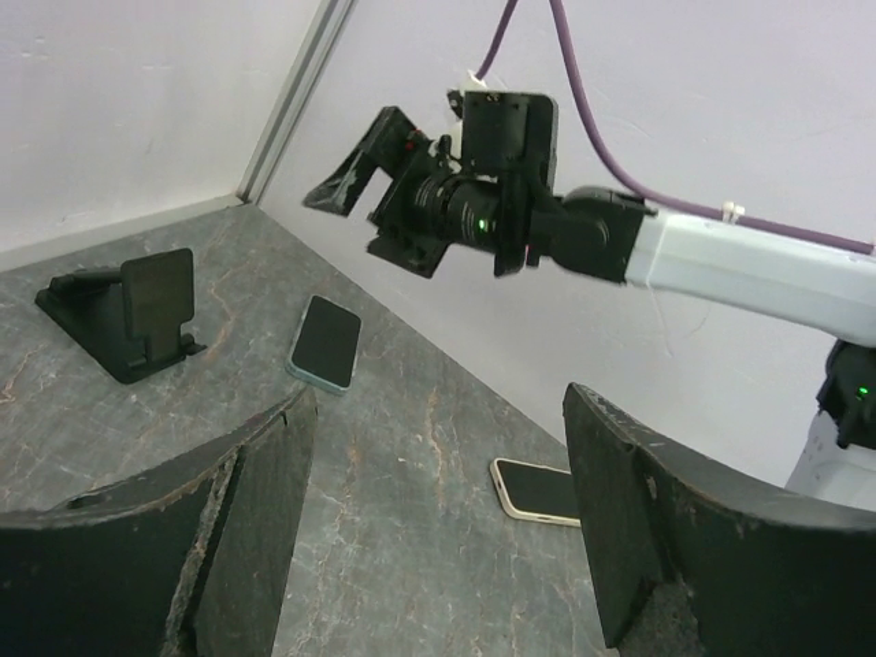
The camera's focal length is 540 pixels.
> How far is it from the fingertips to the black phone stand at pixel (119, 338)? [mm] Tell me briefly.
About 415 mm from the black phone stand at pixel (119, 338).
